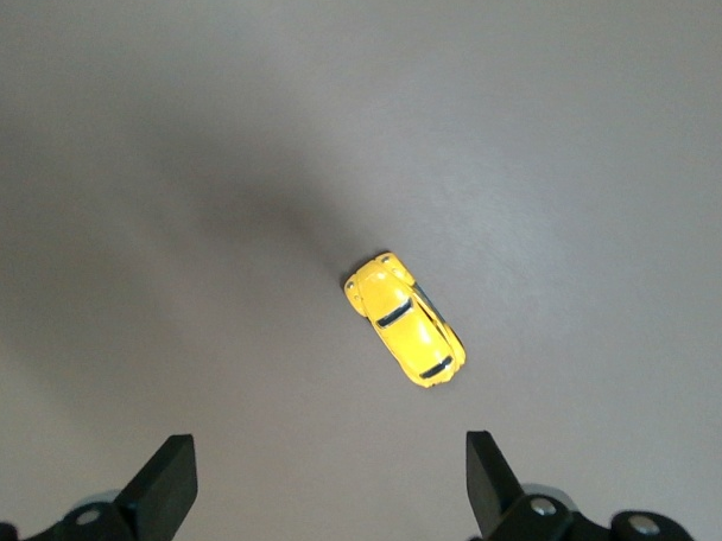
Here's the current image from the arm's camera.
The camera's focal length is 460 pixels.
Q: What distance is the point at [78, 14] from the camera at? Answer in a sentence.
A: The distance from the camera to the point at [78, 14] is 31.8 centimetres.
Q: Determine whether the point at [511, 529] is positioned farther from the camera than the point at [677, 102]. Return a boolean.
A: false
Q: Tell me how far it is between the point at [640, 497] and the point at [677, 102]. Answer in a sentence.
A: The distance of the point at [640, 497] from the point at [677, 102] is about 29.6 centimetres.
Q: What's the straight distance from the point at [23, 87] over to the point at [511, 529]? Answer in a sentence.
A: The distance separating the point at [23, 87] and the point at [511, 529] is roughly 40.4 centimetres.
